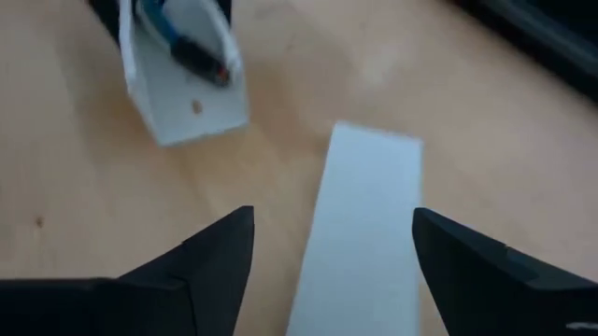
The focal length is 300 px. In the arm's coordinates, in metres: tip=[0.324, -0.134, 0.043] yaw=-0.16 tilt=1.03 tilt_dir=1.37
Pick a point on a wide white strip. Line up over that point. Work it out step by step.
Wide white strip: at (356, 297)
Spot straight below the gripper: (315, 263)
Offset right in the picture ≈ 0.018 m
Offset up in the picture ≈ -0.014 m
Picture right, in the arm's axes = (cos(yaw), sin(yaw)) = (cos(-0.16), sin(-0.16)) = (0.987, -0.159)
Picture up, in the arm's axes = (-sin(yaw), cos(yaw)) = (0.159, 0.987)
Move = offset right * picture right + offset up * picture up = 0.018 * (0.987, -0.159) + (-0.014) * (0.159, 0.987) = (0.016, -0.017) m
Target = tip + move = (0.324, -0.134) + (0.016, -0.017) = (0.340, -0.151) m
Distance to move = sqrt(0.016^2 + (-0.017)^2) = 0.023 m
Lined up to begin with (within 0.02 m)? 0.023 >= 0.02, so no
